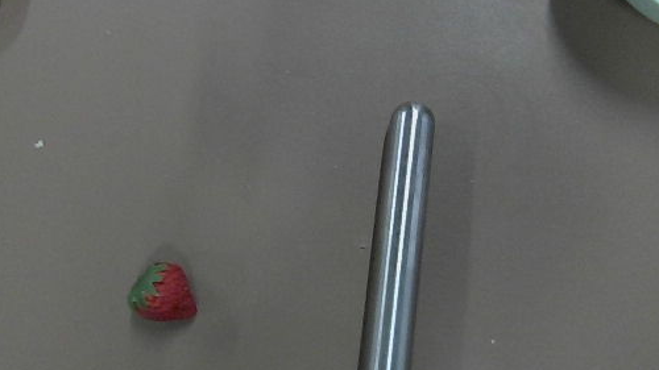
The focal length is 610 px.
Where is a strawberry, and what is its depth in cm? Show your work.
Position in the image: (161, 298)
Edges: (129, 304), (188, 285)
Size in pixels = sqrt((188 - 129)**2 + (304 - 285)**2) = 62 px
Physical size ~ 3.2 cm
Distance from the camera = focal length * physical size / size in pixels = 610 * 3.2 / 62 = 31.5 cm
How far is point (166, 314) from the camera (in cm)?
32.3
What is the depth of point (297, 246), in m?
0.342
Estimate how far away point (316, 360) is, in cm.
33.2
